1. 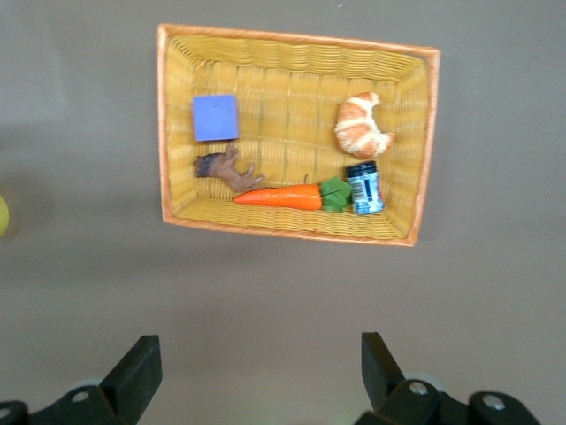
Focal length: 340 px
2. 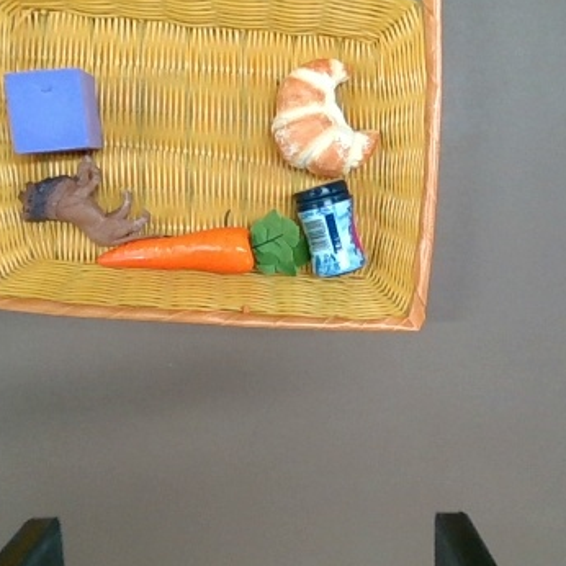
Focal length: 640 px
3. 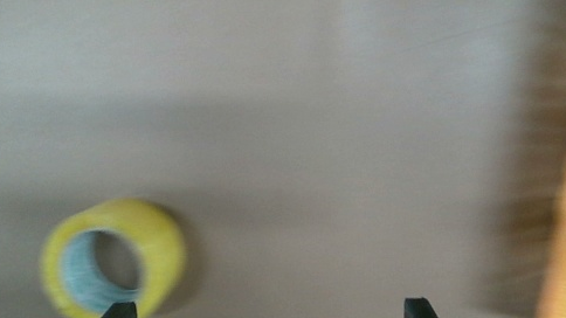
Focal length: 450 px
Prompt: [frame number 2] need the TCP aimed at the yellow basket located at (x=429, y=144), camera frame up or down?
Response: up

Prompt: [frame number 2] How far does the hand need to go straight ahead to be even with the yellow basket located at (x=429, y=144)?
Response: approximately 14.6 in

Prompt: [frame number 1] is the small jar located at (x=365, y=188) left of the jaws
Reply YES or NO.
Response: NO

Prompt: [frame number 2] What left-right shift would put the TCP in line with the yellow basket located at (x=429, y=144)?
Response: right by 4.9 in

